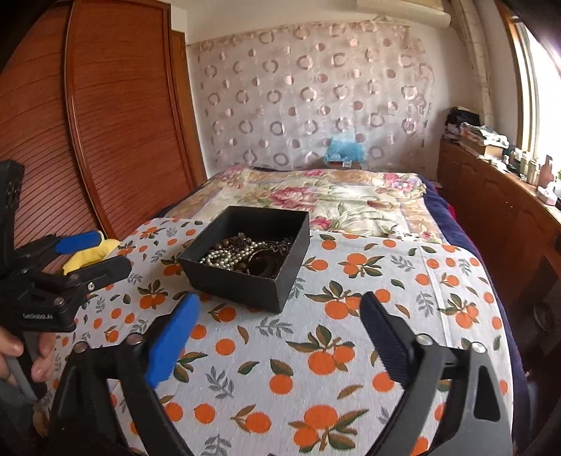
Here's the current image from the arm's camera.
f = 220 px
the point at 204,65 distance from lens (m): 1.58
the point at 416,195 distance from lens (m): 1.02
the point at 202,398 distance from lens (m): 0.15
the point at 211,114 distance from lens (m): 1.90
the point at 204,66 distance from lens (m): 1.58
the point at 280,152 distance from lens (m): 2.02
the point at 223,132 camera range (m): 2.00
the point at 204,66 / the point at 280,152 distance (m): 1.26
